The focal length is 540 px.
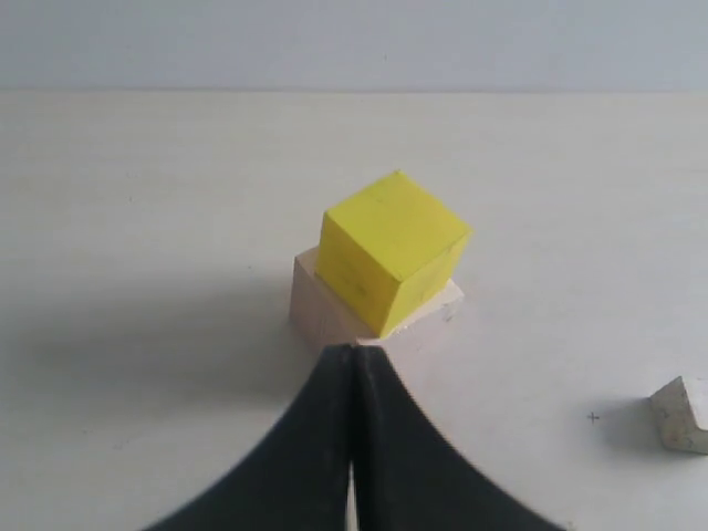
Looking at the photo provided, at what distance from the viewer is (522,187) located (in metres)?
0.540

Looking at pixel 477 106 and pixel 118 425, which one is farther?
pixel 477 106

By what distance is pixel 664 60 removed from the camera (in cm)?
65.2

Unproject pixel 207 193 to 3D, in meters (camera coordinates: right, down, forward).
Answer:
(-0.125, -0.042, 0.473)

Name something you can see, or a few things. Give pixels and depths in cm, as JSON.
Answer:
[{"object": "small cube", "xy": [685, 413], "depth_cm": 37.4}]

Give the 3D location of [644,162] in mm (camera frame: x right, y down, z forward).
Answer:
(316, -85, 595)

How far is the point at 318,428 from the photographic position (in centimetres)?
8.2

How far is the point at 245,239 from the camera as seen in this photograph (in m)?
0.447

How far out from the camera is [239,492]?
2.55 inches

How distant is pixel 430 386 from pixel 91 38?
1.405 feet

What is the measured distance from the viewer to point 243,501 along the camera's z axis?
0.206 ft

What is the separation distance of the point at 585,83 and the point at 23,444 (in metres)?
0.657

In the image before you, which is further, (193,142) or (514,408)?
(193,142)

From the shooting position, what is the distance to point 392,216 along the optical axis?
0.302 meters

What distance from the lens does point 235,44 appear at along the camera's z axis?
0.533m

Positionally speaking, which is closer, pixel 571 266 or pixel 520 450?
pixel 520 450

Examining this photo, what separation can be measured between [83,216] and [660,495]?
46.7 centimetres

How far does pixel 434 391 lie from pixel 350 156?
0.244 meters
